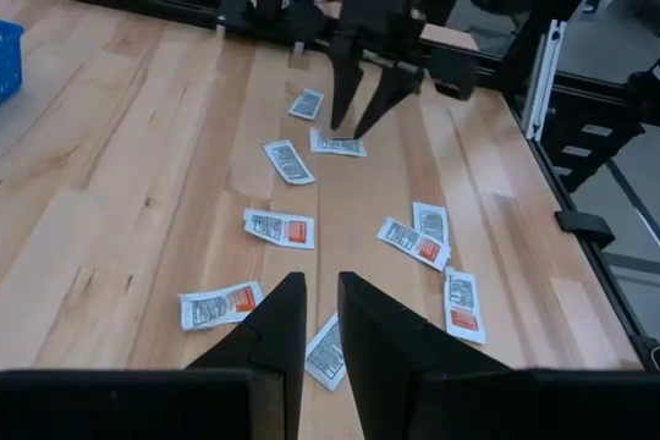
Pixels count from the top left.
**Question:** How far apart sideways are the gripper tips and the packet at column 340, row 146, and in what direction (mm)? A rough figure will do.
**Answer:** 45 millimetres right

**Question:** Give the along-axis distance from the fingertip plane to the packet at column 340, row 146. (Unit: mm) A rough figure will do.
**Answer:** Around 333 millimetres

